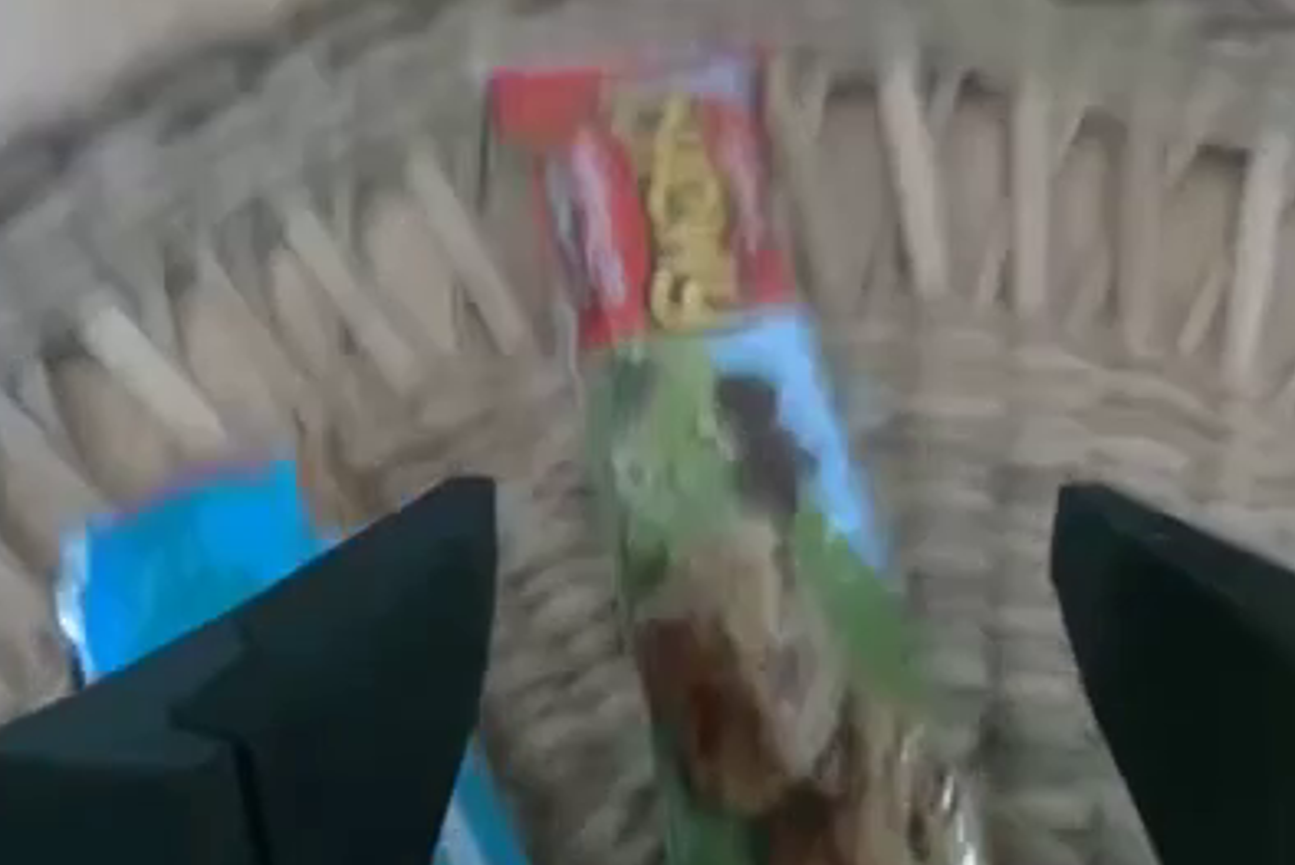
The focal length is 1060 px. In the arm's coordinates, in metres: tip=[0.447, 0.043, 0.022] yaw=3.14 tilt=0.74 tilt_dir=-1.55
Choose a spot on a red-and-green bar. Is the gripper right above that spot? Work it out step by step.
Red-and-green bar: at (708, 402)
Where the gripper would land: (785, 553)
Gap right in the picture ≈ -0.008 m
Gap up in the picture ≈ 0.018 m
Picture right, in the arm's axes = (cos(yaw), sin(yaw)) = (cos(3.14), sin(3.14)) = (-1.000, 0.002)
Picture up, in the arm's axes = (-sin(yaw), cos(yaw)) = (-0.002, -1.000)
Move = gap right × picture right + gap up × picture up = -0.008 × (-1.000, 0.002) + 0.018 × (-0.002, -1.000) = (0.008, -0.018) m
Target = tip + move = (0.447, 0.043) + (0.008, -0.018) = (0.455, 0.025) m
Distance to move = √(0.008² + (-0.018)²) = 0.01970 m
Lined up (within 0.02 m)? 0.01970 < 0.02, so yes
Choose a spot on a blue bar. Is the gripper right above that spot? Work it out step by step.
Blue bar: at (182, 583)
Where the gripper would land: (785, 553)
Gap right in the picture ≈ -0.063 m
Gap up in the picture ≈ -0.004 m
Picture right, in the arm's axes = (cos(yaw), sin(yaw)) = (cos(3.14), sin(3.14)) = (-1.000, 0.002)
Picture up, in the arm's axes = (-sin(yaw), cos(yaw)) = (-0.002, -1.000)
Move = gap right × picture right + gap up × picture up = -0.063 × (-1.000, 0.002) + (-0.004) × (-0.002, -1.000) = (0.063, 0.004) m
Target = tip + move = (0.447, 0.043) + (0.063, 0.004) = (0.510, 0.047) m
Distance to move = √(0.063² + 0.004²) = 0.063 m
Lined up (within 0.02 m)? 0.063 ≥ 0.02, so no
